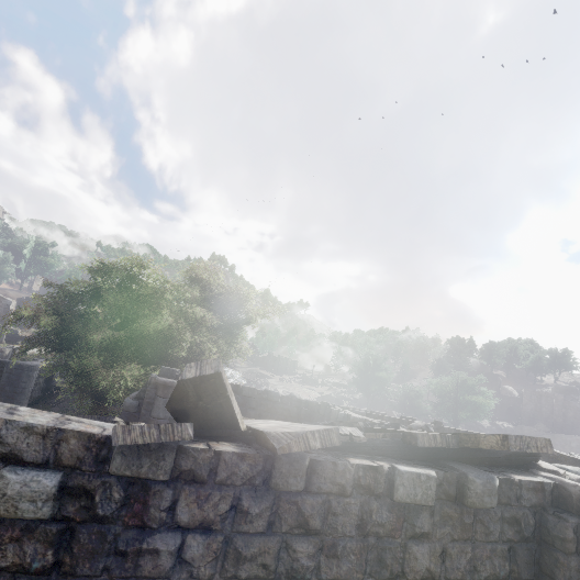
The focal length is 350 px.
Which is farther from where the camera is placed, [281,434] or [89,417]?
[89,417]

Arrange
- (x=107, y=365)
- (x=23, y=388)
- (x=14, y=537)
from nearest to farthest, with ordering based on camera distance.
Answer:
(x=14, y=537), (x=107, y=365), (x=23, y=388)

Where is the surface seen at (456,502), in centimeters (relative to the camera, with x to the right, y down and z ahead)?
(203, 260, 414)

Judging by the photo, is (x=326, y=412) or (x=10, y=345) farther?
(x=10, y=345)

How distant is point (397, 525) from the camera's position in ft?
12.7

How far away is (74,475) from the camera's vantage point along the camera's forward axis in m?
3.10

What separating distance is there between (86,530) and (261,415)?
1032 cm

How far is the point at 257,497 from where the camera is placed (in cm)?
351

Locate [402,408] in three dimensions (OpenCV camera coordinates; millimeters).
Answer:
(20023, 21167, 61103)

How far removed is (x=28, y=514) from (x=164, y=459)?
3.56 ft

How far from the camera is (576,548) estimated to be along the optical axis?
13.5 ft

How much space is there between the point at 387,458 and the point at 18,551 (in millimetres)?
3878

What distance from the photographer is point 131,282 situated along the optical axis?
16.9 m

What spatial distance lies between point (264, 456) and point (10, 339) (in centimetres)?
4493

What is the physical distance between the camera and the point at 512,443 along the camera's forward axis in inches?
155

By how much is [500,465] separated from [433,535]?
6.31ft

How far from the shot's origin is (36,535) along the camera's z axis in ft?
9.63

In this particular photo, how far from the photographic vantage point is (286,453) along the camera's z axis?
326 centimetres

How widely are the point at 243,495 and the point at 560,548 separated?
13.2 ft

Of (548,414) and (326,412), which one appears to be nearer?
(326,412)

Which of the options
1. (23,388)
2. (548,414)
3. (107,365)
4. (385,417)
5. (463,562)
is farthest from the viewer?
(548,414)

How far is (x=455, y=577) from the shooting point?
3933 millimetres

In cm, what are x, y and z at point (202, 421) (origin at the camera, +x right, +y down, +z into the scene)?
(-100, 153, 401)
